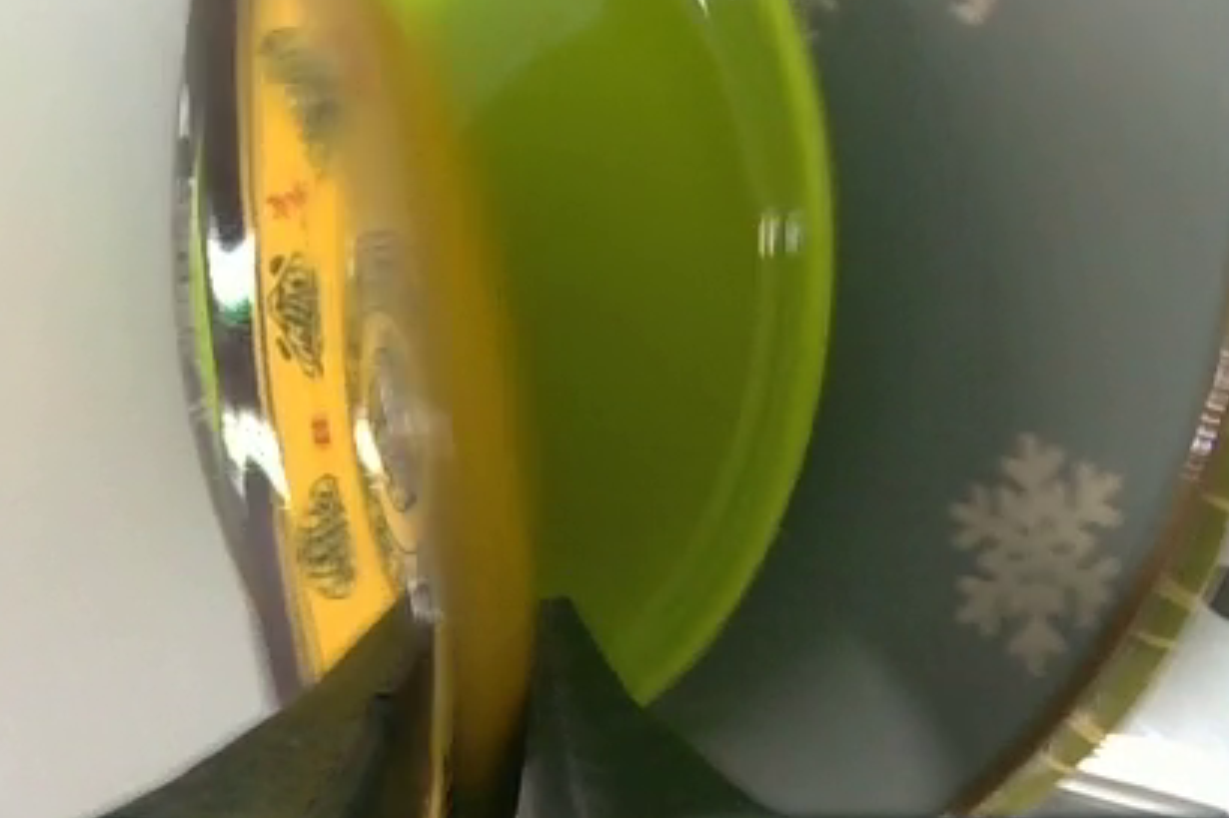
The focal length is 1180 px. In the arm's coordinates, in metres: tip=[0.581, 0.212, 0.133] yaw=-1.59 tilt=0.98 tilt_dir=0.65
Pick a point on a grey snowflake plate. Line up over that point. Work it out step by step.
Grey snowflake plate: at (1041, 208)
Going straight down, the gripper lands at: (624, 576)
Gap right in the picture ≈ 0.056 m
Gap up in the picture ≈ 0.049 m
Picture right, in the arm's axes = (cos(yaw), sin(yaw)) = (cos(-1.59), sin(-1.59)) = (-0.019, -1.000)
Picture up, in the arm's axes = (-sin(yaw), cos(yaw)) = (1.000, -0.019)
Move = gap right × picture right + gap up × picture up = 0.056 × (-0.019, -1.000) + 0.049 × (1.000, -0.019) = (0.048, -0.057) m
New position = tip + move = (0.581, 0.212) + (0.048, -0.057) = (0.629, 0.155) m
Length of the move = √(0.048² + (-0.057)²) = 0.075 m
Lined up to begin with (within 0.02 m)? 0.075 ≥ 0.02, so no
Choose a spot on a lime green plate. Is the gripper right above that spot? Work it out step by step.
Lime green plate: at (657, 241)
Going straight down, the gripper lands at: (624, 576)
Gap right in the picture ≈ 0.005 m
Gap up in the picture ≈ 0.047 m
Picture right, in the arm's axes = (cos(yaw), sin(yaw)) = (cos(-1.59), sin(-1.59)) = (-0.019, -1.000)
Picture up, in the arm's axes = (-sin(yaw), cos(yaw)) = (1.000, -0.019)
Move = gap right × picture right + gap up × picture up = 0.005 × (-0.019, -1.000) + 0.047 × (1.000, -0.019) = (0.047, -0.006) m
New position = tip + move = (0.581, 0.212) + (0.047, -0.006) = (0.628, 0.206) m
Length of the move = √(0.047² + (-0.006)²) = 0.047 m
Lined up (within 0.02 m)? 0.047 ≥ 0.02, so no
